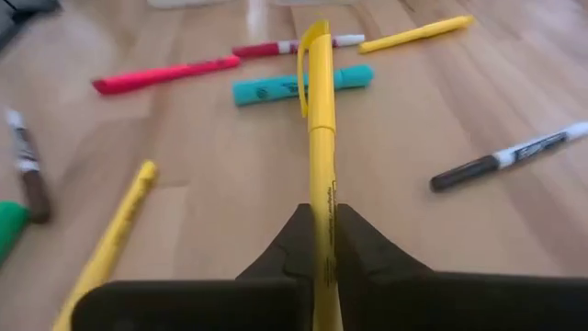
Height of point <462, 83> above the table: 0 mm
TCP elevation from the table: 63 mm
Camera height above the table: 159 mm
